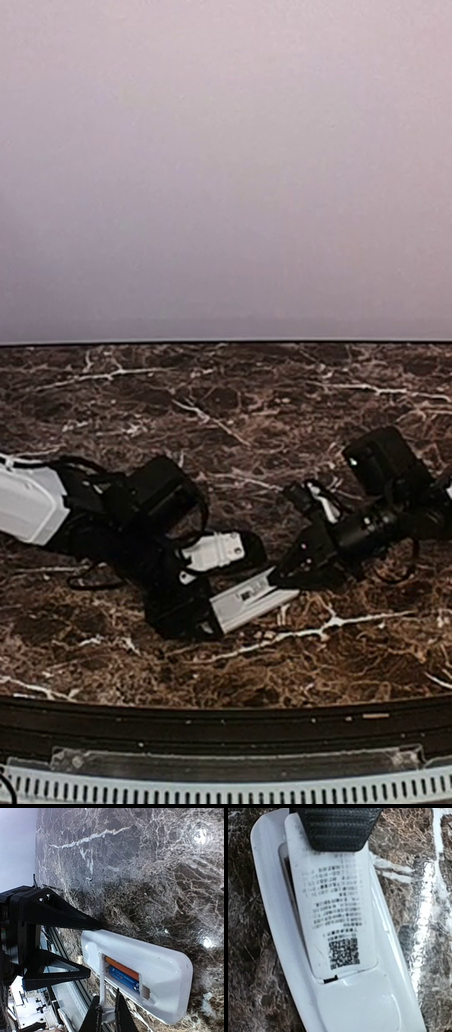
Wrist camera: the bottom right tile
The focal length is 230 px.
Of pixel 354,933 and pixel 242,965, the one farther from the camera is pixel 242,965.
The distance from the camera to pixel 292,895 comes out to 0.085 m.
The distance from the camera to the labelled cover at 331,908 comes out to 0.071 m.
